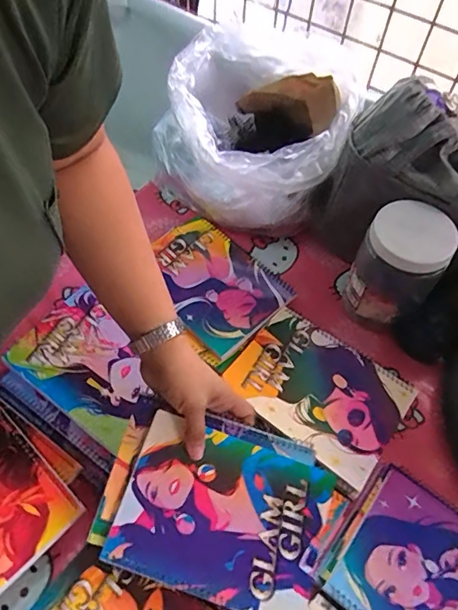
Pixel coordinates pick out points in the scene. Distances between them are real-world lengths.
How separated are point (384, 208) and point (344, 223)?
3.93 inches

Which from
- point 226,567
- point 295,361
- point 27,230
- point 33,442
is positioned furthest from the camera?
point 295,361

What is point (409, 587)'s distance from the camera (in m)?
0.473

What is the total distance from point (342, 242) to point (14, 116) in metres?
0.490

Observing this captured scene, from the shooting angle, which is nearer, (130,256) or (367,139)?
(130,256)

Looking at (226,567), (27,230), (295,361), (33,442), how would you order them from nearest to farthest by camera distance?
(27,230) < (226,567) < (33,442) < (295,361)

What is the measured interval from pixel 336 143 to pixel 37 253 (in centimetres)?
42.5

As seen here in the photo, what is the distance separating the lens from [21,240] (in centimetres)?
29.9

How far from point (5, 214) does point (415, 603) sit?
50.5cm

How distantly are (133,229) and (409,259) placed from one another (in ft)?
0.993

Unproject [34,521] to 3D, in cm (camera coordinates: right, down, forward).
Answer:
(-19.8, 22.1, 48.4)

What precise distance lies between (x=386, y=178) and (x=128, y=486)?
1.453 ft

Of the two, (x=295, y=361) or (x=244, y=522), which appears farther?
(x=295, y=361)

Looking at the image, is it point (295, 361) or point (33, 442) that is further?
point (295, 361)

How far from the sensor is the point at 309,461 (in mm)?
501

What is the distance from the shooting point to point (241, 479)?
19.06 inches

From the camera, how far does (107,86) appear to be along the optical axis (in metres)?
0.365

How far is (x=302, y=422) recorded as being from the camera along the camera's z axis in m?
0.550

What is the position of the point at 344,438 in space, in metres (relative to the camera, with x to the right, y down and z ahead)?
(0.133, 0.153, 0.544)

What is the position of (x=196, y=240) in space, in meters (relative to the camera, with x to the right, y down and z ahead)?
(-0.047, -0.093, 0.689)

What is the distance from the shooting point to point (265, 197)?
2.120 feet

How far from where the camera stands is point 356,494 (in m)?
0.517

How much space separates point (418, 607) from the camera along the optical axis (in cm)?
46.4
